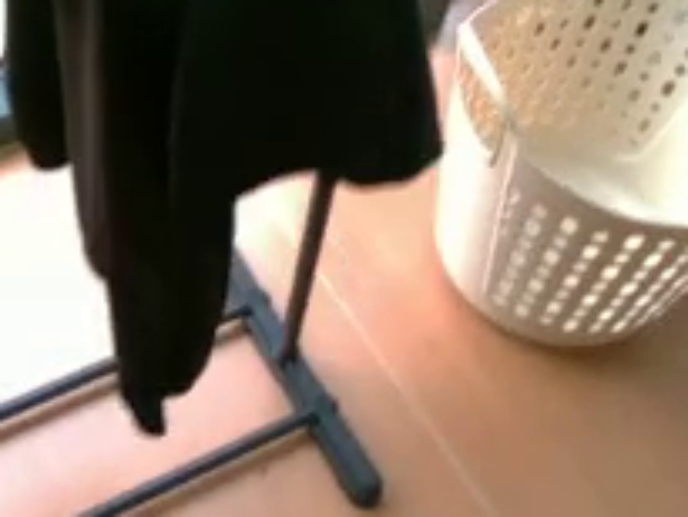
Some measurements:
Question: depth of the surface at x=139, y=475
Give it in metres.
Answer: 1.270 m

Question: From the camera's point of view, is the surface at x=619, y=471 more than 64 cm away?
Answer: Yes

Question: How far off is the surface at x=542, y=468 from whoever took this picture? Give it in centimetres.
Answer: 134.8 cm

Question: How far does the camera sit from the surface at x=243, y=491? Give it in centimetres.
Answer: 127.1 cm

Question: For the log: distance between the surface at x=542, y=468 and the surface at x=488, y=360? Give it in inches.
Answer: 6.1 in

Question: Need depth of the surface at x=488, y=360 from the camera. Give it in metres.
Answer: 1.425 m

